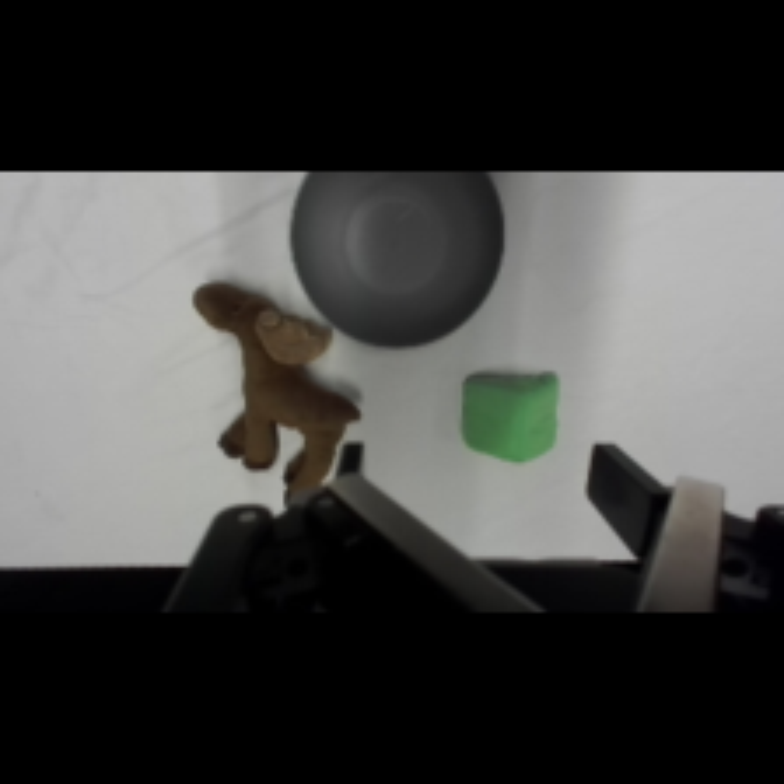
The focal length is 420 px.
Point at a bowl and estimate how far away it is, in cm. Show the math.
Pixel: (397, 253)
Endpoints: (295, 259), (498, 259)
Size in pixels = 498 - 295 = 203 px
True size: about 17.7 cm
Depth = focal length * true size / size in pixels = 420 * 17.7 / 203 = 36.6 cm
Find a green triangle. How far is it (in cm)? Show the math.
Pixel: (509, 414)
Endpoints: (463, 416), (558, 416)
Size in pixels = 558 - 463 = 95 px
True size: about 9.8 cm
Depth = focal length * true size / size in pixels = 420 * 9.8 / 95 = 43.3 cm
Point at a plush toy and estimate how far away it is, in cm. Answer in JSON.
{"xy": [271, 390], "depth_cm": 39.2}
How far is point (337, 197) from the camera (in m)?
0.37
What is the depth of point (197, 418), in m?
0.45
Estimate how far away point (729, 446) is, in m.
0.48
